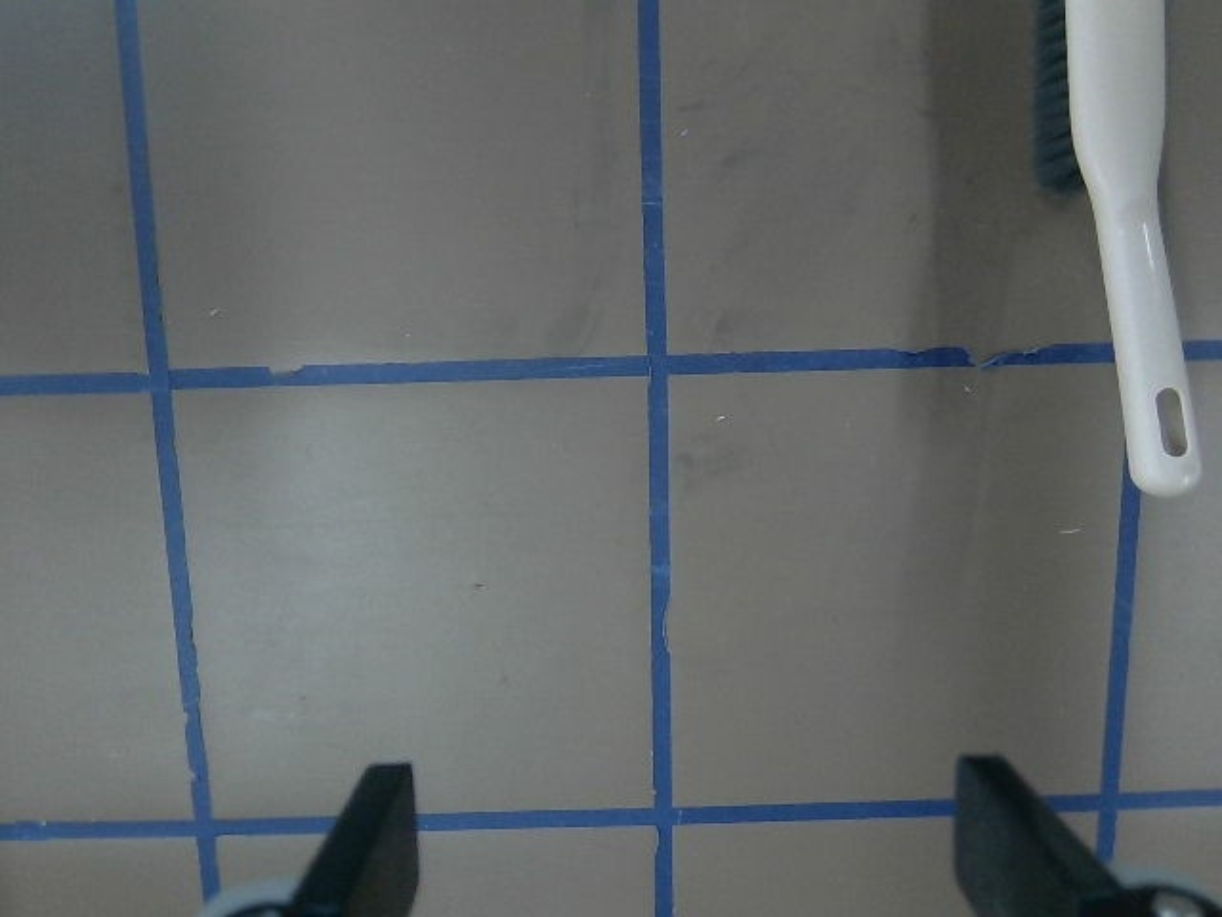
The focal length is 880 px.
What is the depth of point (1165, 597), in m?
0.46
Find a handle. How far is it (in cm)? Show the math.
Position in the image: (1156, 400)
Opposite edges: (1128, 203), (1169, 496)
Span in the image = √((1169 − 1128)² + (496 − 203)²) = 296 px
True span ≈ 12.4 cm
Depth = focal length × true span / span in the image = 880 × 12.4 / 296 = 36.9 cm
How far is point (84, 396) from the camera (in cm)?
43.6
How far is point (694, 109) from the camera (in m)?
0.42
